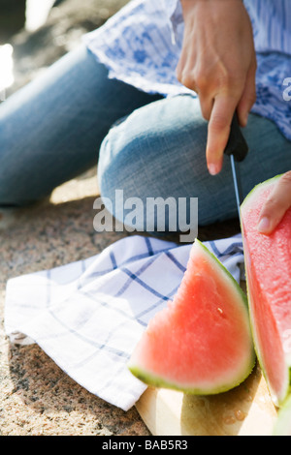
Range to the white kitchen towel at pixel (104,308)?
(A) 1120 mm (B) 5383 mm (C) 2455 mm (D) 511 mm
A
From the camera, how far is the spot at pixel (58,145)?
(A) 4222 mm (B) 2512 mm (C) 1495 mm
C
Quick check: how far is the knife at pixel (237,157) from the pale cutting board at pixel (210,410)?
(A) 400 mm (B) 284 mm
A
